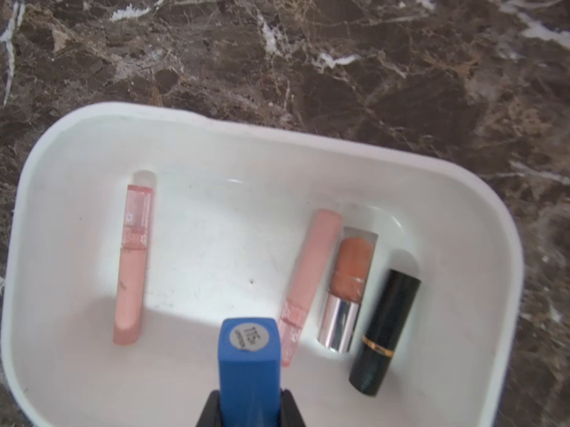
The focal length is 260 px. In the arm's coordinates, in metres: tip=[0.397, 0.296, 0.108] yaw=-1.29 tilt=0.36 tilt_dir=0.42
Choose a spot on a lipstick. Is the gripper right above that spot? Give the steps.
Lipstick: at (248, 361)
Spot straight below the gripper: (249, 381)
Error right in the picture ≈ 0.000 m
Error up in the picture ≈ 0.019 m
Picture right, in the arm's axes = (cos(yaw), sin(yaw)) = (cos(-1.29), sin(-1.29)) = (0.277, -0.961)
Picture up, in the arm's axes = (-sin(yaw), cos(yaw)) = (0.961, 0.277)
Move = error right × picture right + error up × picture up = 0.000 × (0.277, -0.961) + 0.019 × (0.961, 0.277) = (0.018, 0.005) m
Goal = tip + move = (0.397, 0.296) + (0.018, 0.005) = (0.415, 0.301) m
Length of the move = √(0.018² + 0.005²) = 0.019 m
Lined up (within 0.02 m)? 0.019 < 0.02, so yes
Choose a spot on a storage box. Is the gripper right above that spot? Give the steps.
Storage box: at (280, 136)
Spot straight below the gripper: (249, 381)
Error right in the picture ≈ 0.011 m
Error up in the picture ≈ 0.089 m
Picture right, in the arm's axes = (cos(yaw), sin(yaw)) = (cos(-1.29), sin(-1.29)) = (0.277, -0.961)
Picture up, in the arm's axes = (-sin(yaw), cos(yaw)) = (0.961, 0.277)
Move = error right × picture right + error up × picture up = 0.011 × (0.277, -0.961) + 0.089 × (0.961, 0.277) = (0.089, 0.014) m
Goal = tip + move = (0.397, 0.296) + (0.089, 0.014) = (0.486, 0.310) m
Length of the move = √(0.089² + 0.014²) = 0.090 m
Lined up (within 0.02 m)? 0.090 ≥ 0.02, so no
